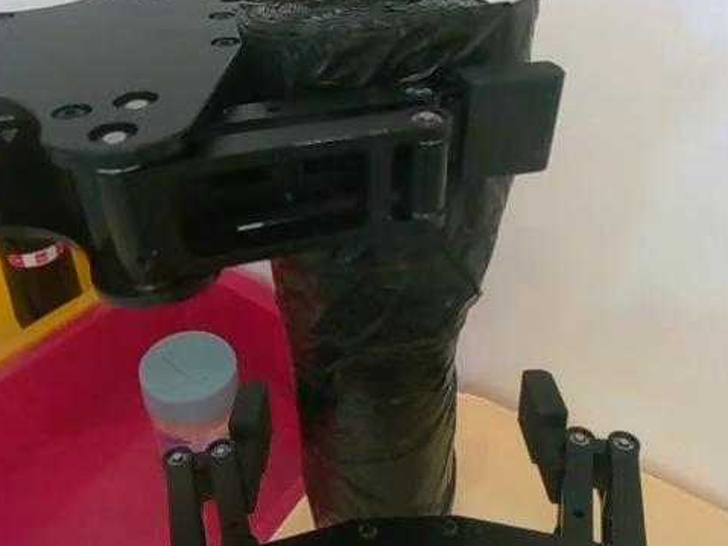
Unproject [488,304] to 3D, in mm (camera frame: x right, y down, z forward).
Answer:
(65, 17, 312)

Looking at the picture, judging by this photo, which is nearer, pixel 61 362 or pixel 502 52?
pixel 502 52

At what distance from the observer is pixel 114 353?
374 millimetres

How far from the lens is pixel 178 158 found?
82mm

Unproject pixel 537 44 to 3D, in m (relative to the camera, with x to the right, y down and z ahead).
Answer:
(0.068, -0.090, 0.233)

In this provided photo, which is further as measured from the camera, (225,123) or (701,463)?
(701,463)

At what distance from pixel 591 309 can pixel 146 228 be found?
0.241 meters

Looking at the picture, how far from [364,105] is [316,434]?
0.086 metres

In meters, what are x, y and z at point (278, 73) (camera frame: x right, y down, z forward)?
(-0.014, -0.033, 0.099)

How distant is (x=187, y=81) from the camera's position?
9.4 cm

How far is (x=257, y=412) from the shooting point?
0.147 metres

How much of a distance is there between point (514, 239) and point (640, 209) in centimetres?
5.9

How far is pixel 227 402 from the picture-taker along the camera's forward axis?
0.311m

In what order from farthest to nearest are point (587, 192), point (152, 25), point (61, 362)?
point (61, 362), point (587, 192), point (152, 25)

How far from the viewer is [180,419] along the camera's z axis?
29.9cm

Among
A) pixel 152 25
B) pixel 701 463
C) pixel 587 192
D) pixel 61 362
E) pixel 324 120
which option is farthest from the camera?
pixel 61 362

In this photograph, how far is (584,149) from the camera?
0.244m

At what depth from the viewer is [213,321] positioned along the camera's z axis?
0.403 metres

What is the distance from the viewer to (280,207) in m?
0.093

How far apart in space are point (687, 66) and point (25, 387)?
34.8cm

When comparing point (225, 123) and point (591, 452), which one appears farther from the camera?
point (591, 452)

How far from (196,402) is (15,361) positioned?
108 mm

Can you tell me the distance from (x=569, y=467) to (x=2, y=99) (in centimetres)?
12.4
